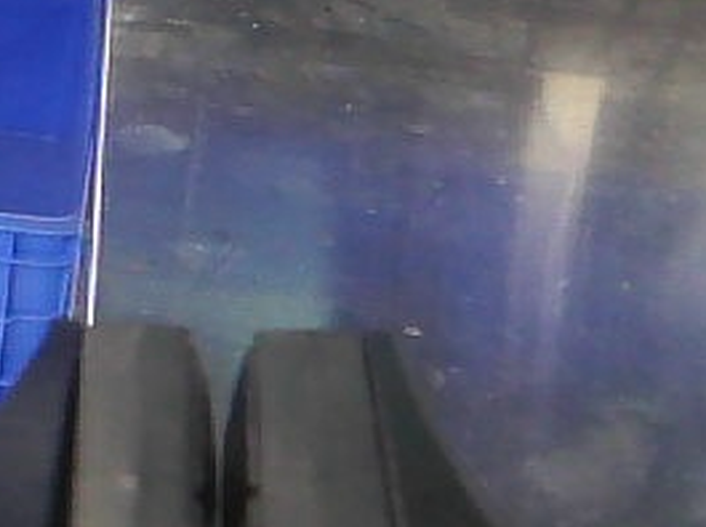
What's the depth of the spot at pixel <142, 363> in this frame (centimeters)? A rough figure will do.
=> That's 11 centimeters.
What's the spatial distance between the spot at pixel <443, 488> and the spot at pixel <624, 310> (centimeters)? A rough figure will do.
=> 33 centimeters or so.
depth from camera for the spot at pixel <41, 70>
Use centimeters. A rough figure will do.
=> It's 100 centimeters away.
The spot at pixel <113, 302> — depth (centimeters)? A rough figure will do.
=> Around 37 centimeters.
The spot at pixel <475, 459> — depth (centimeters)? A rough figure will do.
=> Around 36 centimeters.
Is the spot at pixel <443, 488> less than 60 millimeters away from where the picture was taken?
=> No
